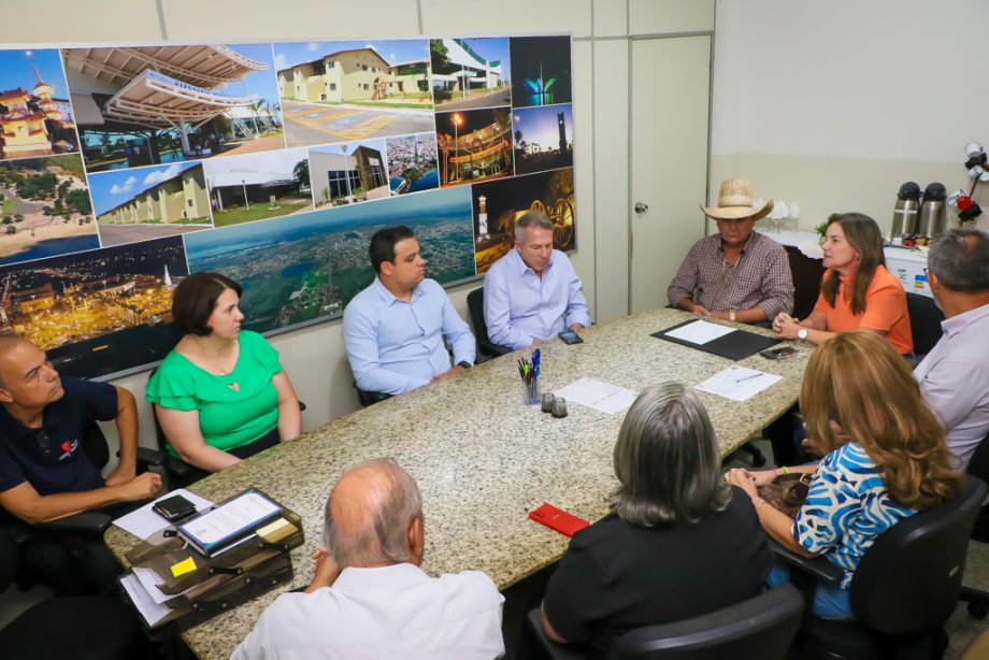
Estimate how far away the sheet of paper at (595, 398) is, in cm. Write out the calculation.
Edge pixels: (562, 387), (628, 407)
Real span across the line of sight ≈ 25.7 cm
Apparent span = √((628 − 562)² + (407 − 387)²) = 69 px
Focal length ≈ 740 px
Depth = focal length × real span / apparent span = 740 × 25.7 / 69 = 275.6 cm
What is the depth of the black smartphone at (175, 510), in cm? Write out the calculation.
Edge pixels: (152, 506), (198, 511)
Real span across the line of sight ≈ 12.7 cm
Apparent span = √((198 − 152)² + (511 − 506)²) = 46 px
Depth = focal length × real span / apparent span = 740 × 12.7 / 46 = 204.3 cm
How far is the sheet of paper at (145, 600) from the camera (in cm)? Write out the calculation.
Edge pixels: (119, 581), (165, 622)
Real span across the line of sight ≈ 14.0 cm
Apparent span = √((165 − 119)² + (622 − 581)²) = 62 px
Depth = focal length × real span / apparent span = 740 × 14.0 / 62 = 167.1 cm
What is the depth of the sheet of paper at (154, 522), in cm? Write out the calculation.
Edge pixels: (113, 525), (214, 503)
Real span across the line of sight ≈ 29.0 cm
Apparent span = √((214 − 113)² + (525 − 503)²) = 103 px
Depth = focal length × real span / apparent span = 740 × 29.0 / 103 = 208.3 cm
